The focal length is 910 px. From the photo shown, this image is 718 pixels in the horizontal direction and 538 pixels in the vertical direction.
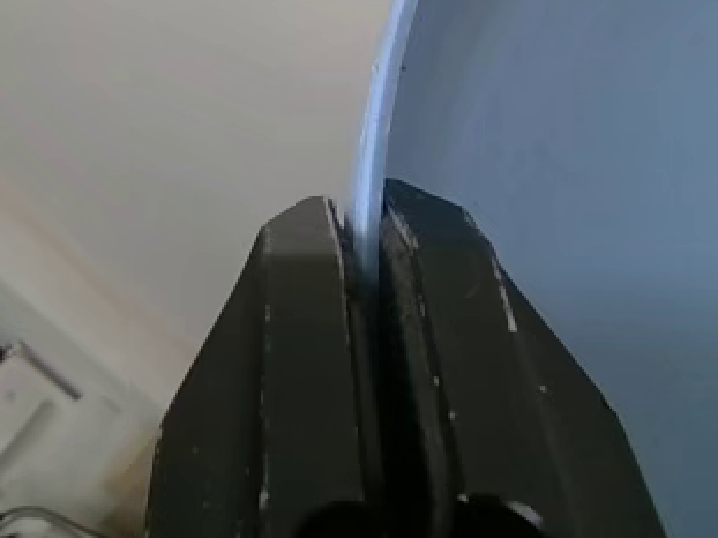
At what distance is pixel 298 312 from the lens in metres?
0.073

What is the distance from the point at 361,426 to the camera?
0.067 metres

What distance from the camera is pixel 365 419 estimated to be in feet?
0.223

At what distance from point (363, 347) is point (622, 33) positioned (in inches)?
3.33

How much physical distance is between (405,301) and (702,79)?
0.090m

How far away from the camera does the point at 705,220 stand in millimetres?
144

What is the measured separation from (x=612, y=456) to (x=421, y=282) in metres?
0.019

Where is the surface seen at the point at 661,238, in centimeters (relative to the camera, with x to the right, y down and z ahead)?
(4.4, -0.5, 13.9)

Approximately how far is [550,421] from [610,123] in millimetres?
79

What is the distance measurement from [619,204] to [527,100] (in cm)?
2.2

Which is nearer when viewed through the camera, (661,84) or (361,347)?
(361,347)

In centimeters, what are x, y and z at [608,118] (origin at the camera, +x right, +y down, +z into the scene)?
(3.6, -2.2, 13.6)

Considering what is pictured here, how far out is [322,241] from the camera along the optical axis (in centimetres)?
8.0

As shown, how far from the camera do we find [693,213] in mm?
143

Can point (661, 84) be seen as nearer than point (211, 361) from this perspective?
No

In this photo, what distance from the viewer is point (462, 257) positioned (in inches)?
3.10

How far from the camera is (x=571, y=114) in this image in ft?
0.432

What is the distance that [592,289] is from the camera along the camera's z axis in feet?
0.437

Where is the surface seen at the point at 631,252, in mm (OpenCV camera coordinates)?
(39, -3, 137)
